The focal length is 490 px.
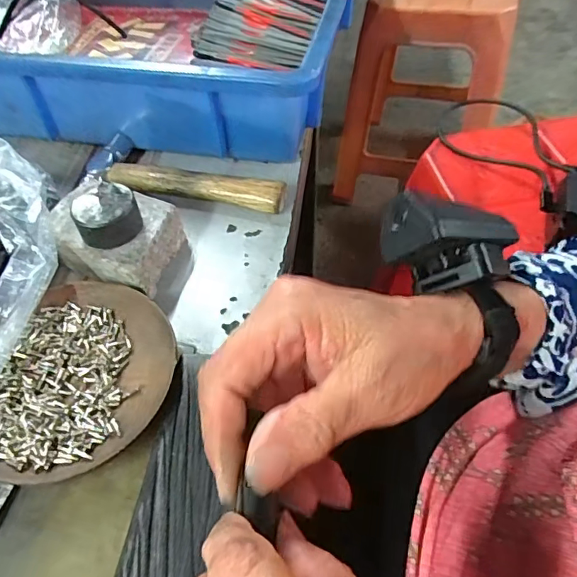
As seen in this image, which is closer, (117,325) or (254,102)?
(117,325)

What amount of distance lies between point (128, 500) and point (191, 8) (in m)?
0.553

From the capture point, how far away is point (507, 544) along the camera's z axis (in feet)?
0.786

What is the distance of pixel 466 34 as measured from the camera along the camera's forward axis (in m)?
1.033

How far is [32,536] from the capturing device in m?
0.210

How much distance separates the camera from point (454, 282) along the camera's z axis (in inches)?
8.99

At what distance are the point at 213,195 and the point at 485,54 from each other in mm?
973

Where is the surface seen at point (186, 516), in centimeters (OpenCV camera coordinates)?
(-4.5, 9.8, 20.7)

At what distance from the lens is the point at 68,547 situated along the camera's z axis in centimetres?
20.7

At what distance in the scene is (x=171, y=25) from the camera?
1.759 feet

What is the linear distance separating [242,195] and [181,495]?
0.199 meters

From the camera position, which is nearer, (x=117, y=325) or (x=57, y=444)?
(x=57, y=444)

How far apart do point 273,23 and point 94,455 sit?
0.400 meters

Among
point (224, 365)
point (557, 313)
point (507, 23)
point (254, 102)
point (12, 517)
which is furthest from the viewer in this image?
point (507, 23)

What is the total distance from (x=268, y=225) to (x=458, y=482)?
203 mm

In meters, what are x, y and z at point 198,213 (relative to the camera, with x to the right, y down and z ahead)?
(-0.067, -0.053, 0.348)

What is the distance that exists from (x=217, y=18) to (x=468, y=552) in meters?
0.454

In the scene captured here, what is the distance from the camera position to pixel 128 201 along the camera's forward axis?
0.280 meters

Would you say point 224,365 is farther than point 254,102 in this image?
No

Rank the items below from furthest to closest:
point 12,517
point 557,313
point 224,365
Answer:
point 557,313 > point 12,517 > point 224,365

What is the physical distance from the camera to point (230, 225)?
13.30 inches

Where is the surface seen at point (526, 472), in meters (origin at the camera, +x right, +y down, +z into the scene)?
(0.116, 0.092, 0.258)

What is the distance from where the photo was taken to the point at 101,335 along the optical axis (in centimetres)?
26.6
